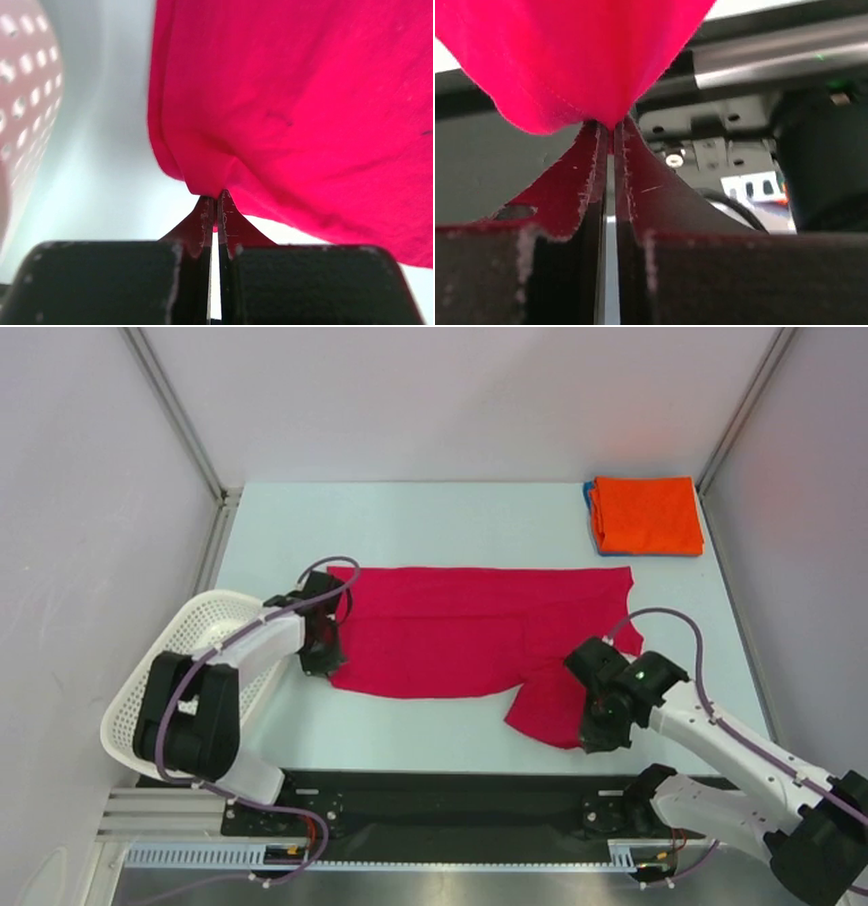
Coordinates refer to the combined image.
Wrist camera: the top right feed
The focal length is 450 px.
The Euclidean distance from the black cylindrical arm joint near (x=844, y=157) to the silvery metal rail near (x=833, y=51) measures 57 mm.
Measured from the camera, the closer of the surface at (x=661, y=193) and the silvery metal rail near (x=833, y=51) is the surface at (x=661, y=193).
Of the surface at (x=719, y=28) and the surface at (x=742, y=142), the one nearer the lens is the surface at (x=719, y=28).
